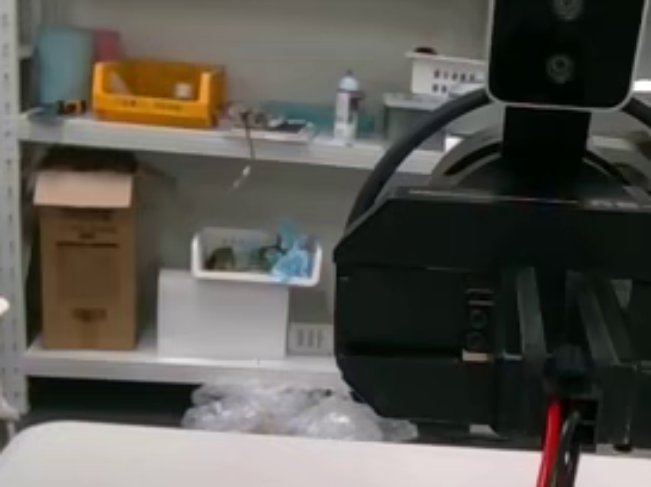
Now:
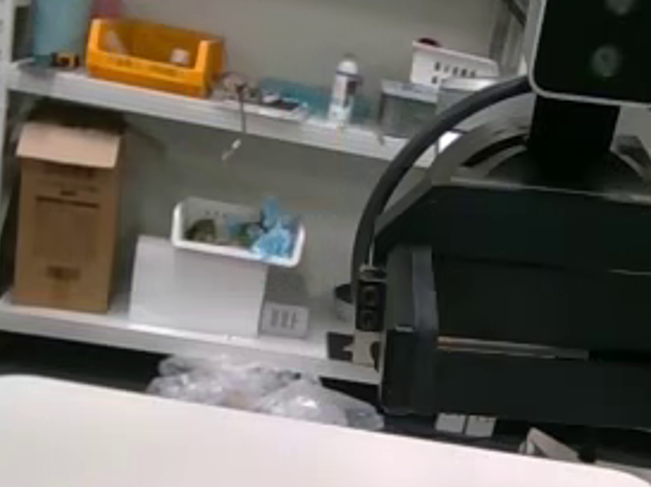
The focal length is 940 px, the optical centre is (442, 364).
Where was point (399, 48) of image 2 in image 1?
[397, 60]
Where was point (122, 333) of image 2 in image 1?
[152, 367]
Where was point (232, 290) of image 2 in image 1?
[256, 314]
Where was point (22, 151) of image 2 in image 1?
[39, 199]
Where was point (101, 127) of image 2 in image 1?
[113, 168]
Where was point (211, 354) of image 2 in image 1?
[241, 380]
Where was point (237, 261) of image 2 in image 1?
[258, 285]
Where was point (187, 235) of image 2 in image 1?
[206, 265]
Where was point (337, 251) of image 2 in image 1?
hidden
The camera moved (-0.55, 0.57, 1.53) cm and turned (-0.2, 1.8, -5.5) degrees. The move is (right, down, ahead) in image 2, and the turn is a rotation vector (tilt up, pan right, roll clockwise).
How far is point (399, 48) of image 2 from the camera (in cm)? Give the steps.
Match in image 1: (397, 60)
Lens distortion: small
With the camera's turn undone = (397, 60) rotated by (0.2, -1.8, 5.5) degrees = (397, 52)
Parallax in y = 52 - 48 = 4 px, too small to triangulate
Estimated depth ≈ 292.4 cm
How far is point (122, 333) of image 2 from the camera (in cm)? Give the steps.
Match in image 1: (152, 367)
Lens distortion: small
With the camera's turn undone = (152, 367) rotated by (0.2, -1.8, 5.5) degrees = (121, 334)
Parallax in x = 121 - 122 = -1 px, too small to triangulate
Estimated depth ≈ 270.1 cm
